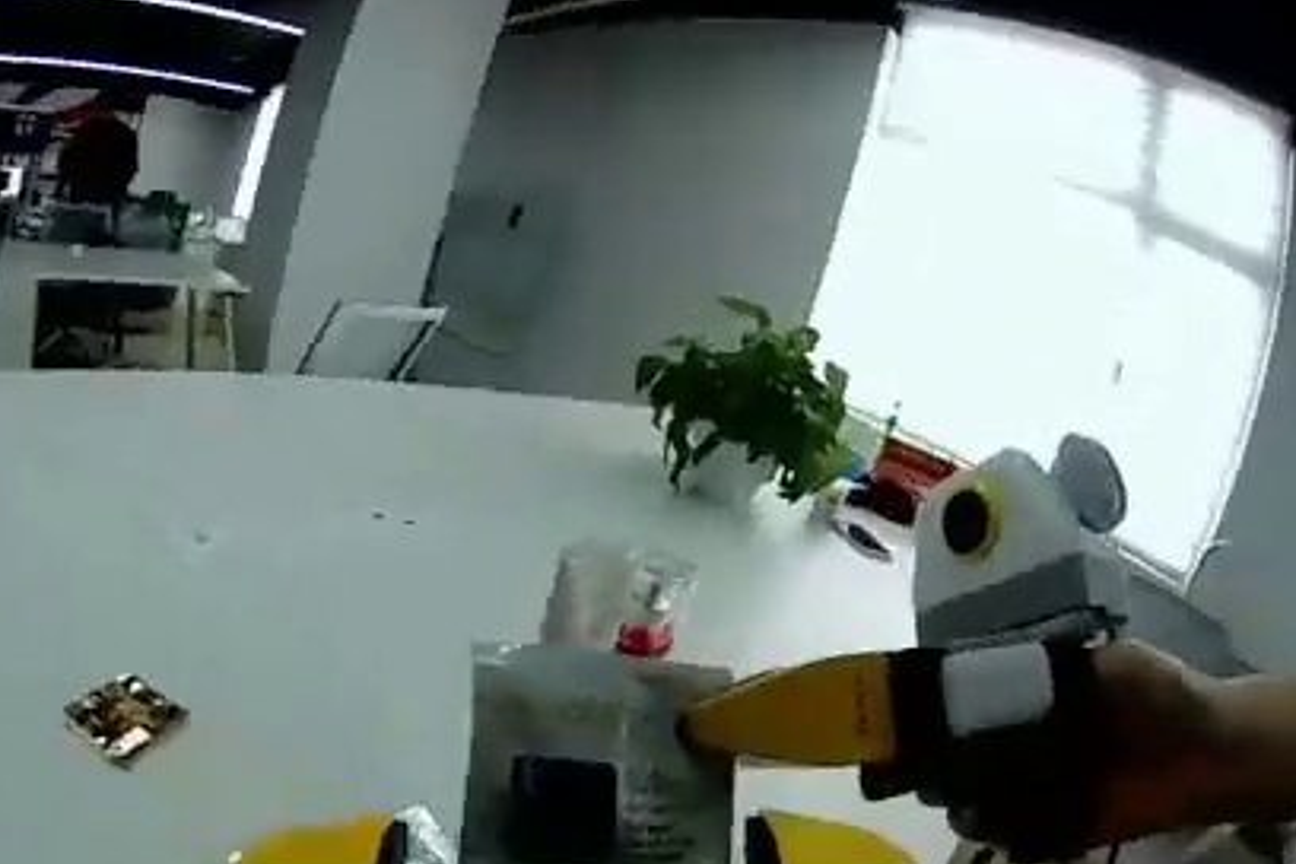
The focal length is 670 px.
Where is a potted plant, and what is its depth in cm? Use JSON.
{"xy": [748, 417], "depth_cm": 100.4}
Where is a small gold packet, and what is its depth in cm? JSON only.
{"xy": [125, 713], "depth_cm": 32.9}
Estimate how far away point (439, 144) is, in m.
2.714
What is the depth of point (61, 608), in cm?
38.8
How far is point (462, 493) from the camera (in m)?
0.828
